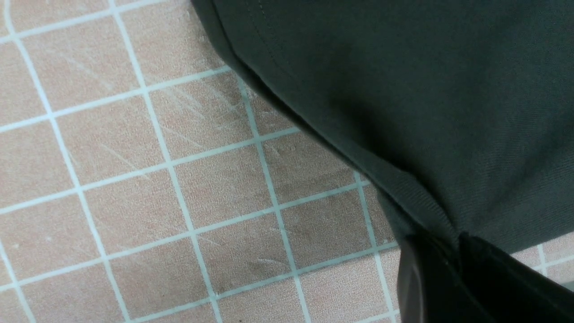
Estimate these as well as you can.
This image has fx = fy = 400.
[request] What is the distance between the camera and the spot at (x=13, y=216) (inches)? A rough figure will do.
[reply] ~8 in
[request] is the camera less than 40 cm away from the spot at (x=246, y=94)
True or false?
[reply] true
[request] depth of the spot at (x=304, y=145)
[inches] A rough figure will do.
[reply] ~9 in
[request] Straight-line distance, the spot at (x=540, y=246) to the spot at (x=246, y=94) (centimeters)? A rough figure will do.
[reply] ~20 cm
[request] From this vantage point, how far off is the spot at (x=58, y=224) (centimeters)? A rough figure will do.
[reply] ~22 cm
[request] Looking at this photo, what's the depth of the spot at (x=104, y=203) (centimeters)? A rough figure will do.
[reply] ~22 cm
